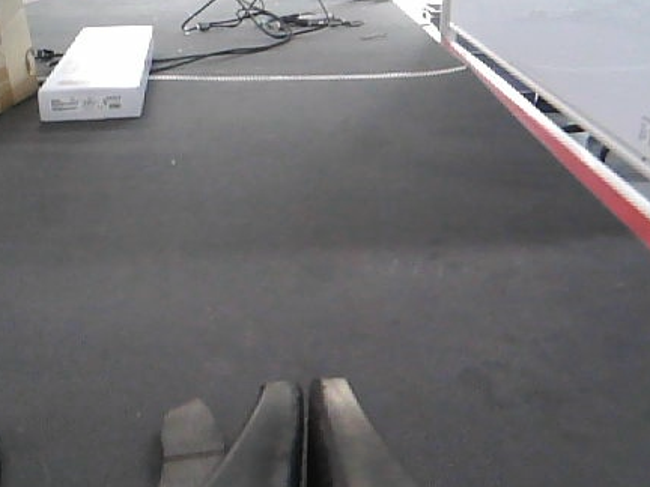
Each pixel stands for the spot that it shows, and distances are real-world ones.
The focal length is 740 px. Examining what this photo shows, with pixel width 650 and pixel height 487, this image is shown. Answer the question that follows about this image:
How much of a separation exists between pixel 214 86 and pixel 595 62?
63.2 centimetres

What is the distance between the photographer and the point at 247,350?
1.657ft

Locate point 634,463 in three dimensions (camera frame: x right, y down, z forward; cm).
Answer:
(16.5, 11.8, 40.4)

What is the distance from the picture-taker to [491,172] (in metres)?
0.85

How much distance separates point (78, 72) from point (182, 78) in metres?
0.22

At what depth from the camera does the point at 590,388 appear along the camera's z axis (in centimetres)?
46.5

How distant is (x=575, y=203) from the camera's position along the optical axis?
755 mm

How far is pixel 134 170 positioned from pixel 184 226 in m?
0.19

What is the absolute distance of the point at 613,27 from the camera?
2.811 feet

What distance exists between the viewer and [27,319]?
0.55 metres

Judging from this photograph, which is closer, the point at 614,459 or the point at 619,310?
the point at 614,459

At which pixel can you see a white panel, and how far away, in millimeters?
(575, 32), 971 millimeters

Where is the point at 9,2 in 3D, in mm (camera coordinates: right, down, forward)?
(-477, -366, 1120)

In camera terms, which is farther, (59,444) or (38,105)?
(38,105)

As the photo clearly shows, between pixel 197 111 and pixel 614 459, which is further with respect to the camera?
pixel 197 111

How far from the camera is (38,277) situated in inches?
23.90

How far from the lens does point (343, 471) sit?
0.286 ft

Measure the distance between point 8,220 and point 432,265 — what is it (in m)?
0.41
